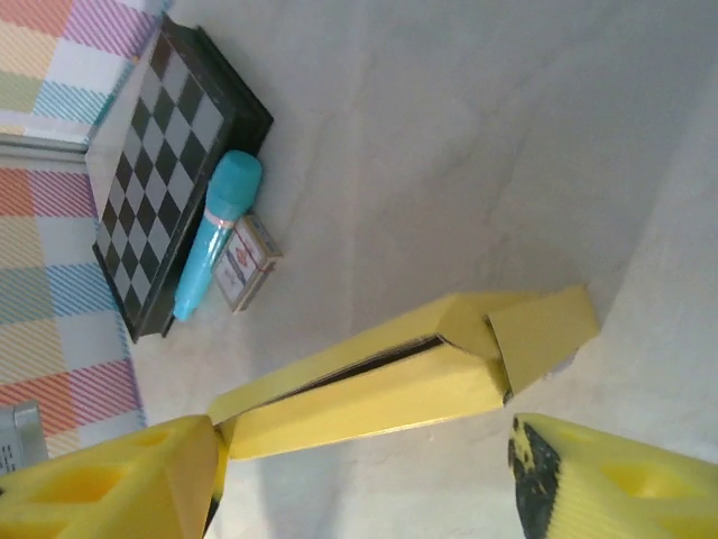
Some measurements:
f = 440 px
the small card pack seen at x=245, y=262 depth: 440 mm.
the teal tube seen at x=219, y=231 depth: 448 mm.
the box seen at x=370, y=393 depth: 190 mm.
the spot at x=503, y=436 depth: 296 mm.
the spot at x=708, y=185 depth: 216 mm.
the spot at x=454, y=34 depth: 297 mm.
